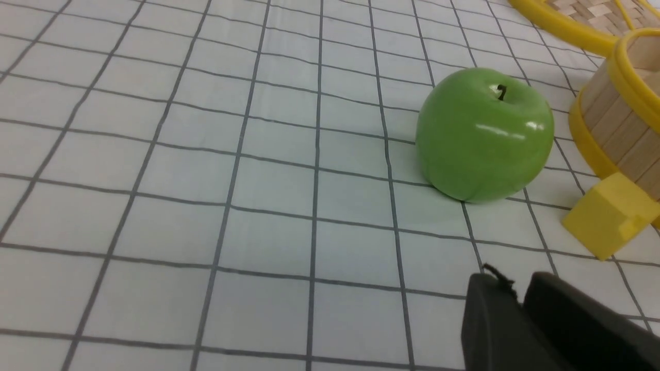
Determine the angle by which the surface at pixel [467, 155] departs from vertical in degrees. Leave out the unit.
9
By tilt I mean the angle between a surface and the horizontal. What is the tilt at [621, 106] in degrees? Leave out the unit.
86
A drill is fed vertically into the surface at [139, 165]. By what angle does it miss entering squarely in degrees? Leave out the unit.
0
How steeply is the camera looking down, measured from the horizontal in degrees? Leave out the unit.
45
